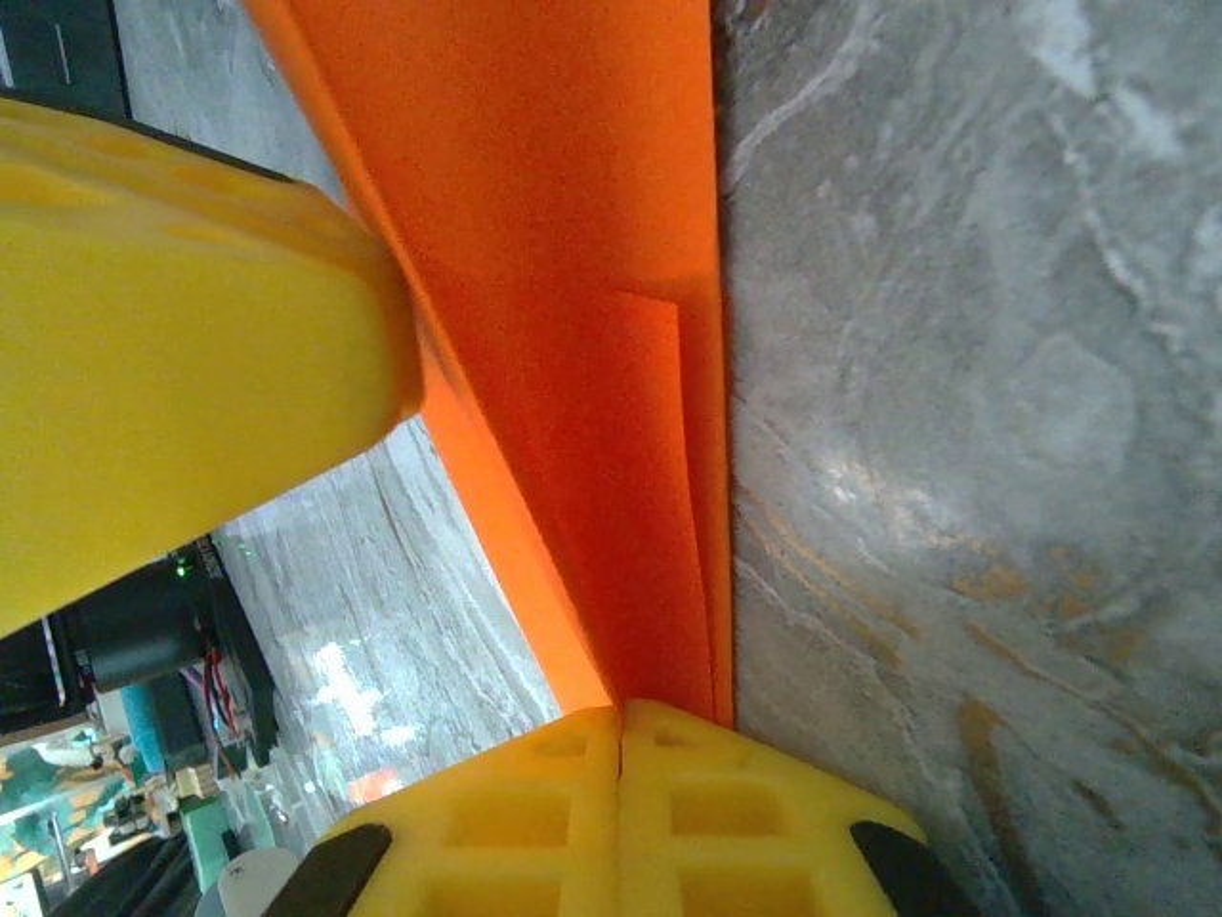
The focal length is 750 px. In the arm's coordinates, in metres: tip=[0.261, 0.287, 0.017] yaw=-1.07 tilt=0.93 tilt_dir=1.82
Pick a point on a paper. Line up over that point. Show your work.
Paper: pixel (571, 289)
Where the gripper would land: (653, 726)
Offset right in the image ~ -0.002 m
Offset up in the image ~ 0.056 m
Image right, in the arm's axes = (cos(yaw), sin(yaw)) = (cos(-1.07), sin(-1.07)) = (0.480, -0.877)
Image up, in the arm's axes = (-sin(yaw), cos(yaw)) = (0.877, 0.480)
Move = offset right * image right + offset up * image up = -0.002 * (0.480, -0.877) + 0.056 * (0.877, 0.480) = (0.048, 0.029) m
New position = tip + move = (0.261, 0.287) + (0.048, 0.029) = (0.309, 0.316) m
Distance to move = sqrt(0.048**2 + 0.029**2) = 0.056 m
Lined up to begin with (within 0.02 m)? 0.056 >= 0.02, so no
